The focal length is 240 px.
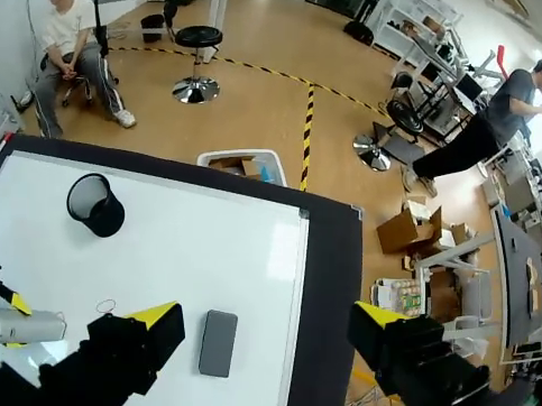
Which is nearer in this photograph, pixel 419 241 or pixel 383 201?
pixel 419 241

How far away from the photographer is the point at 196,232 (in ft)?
1.38

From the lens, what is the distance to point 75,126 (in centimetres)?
128.3

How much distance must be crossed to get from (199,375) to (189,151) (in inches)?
52.35

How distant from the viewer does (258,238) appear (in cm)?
44.8

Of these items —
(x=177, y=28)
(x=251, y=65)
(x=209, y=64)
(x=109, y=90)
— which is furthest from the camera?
(x=177, y=28)

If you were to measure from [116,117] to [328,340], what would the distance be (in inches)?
67.46

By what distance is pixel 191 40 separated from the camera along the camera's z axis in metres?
1.17

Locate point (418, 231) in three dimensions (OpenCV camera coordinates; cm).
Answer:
(84.7, 14.8, 116.5)

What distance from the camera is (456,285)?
4.611 feet

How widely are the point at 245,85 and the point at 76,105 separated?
1.49 meters

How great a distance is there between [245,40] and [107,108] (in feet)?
5.93

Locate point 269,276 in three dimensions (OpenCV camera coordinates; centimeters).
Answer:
(-0.1, 13.5, 42.1)

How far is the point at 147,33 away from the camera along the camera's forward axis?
1.80 meters

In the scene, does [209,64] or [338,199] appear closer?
[338,199]

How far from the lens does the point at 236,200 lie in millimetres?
471

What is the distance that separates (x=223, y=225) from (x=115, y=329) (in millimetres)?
393

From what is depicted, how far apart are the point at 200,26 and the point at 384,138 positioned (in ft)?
5.28

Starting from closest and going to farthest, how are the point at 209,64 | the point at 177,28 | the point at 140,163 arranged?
1. the point at 140,163
2. the point at 209,64
3. the point at 177,28

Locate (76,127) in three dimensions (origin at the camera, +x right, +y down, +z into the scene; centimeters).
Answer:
(-146.3, -61.9, 128.2)

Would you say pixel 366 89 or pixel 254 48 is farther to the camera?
pixel 366 89

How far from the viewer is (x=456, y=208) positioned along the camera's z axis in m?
1.95

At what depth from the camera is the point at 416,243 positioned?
4.600 ft
